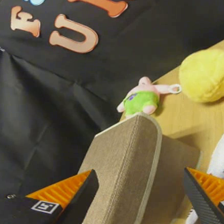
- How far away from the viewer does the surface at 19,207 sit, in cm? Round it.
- 7 cm.
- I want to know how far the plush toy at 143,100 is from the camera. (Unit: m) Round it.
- 0.54 m.
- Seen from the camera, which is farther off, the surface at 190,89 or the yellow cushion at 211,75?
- The surface at 190,89.
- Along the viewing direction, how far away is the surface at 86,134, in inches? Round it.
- 42 in.
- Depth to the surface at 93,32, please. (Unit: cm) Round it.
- 74 cm.
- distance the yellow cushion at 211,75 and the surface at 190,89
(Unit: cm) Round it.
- 6 cm.
